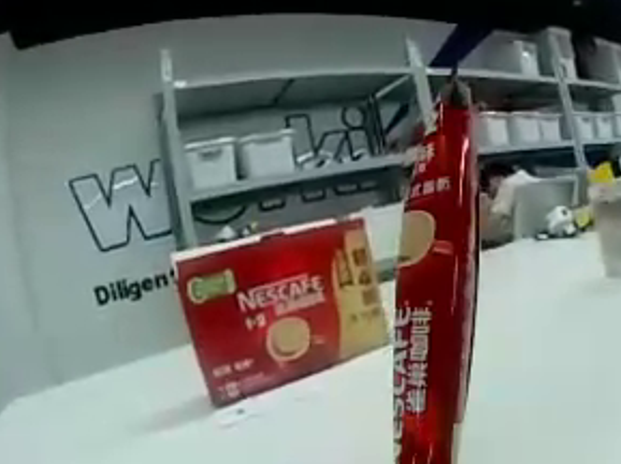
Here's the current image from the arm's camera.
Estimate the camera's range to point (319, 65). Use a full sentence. From the viewpoint of this photo, point (319, 65) is 3.110 meters away.
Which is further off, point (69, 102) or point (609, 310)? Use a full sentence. Given point (69, 102) and point (609, 310), the farther one from the lens is point (69, 102).
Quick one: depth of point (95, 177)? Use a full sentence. Seen from the camera, point (95, 177) lies at a depth of 2.525 meters.
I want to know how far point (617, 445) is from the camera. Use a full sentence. In camera coordinates, point (617, 445) has a depth of 0.198 meters.
